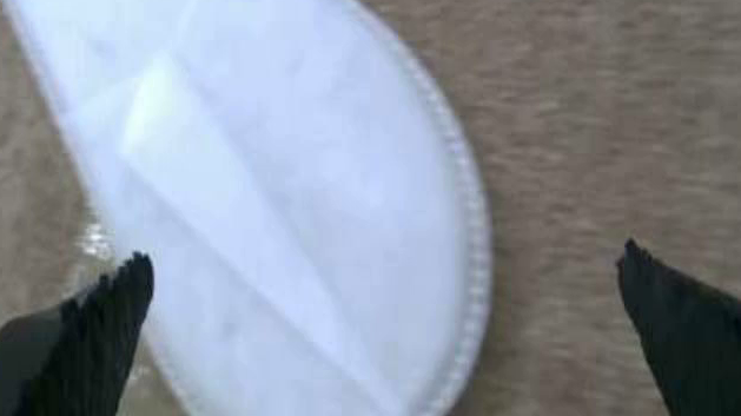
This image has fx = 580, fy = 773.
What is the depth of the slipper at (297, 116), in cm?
19.3
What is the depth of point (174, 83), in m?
0.196
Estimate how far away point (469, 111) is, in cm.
17.6
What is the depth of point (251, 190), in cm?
18.0
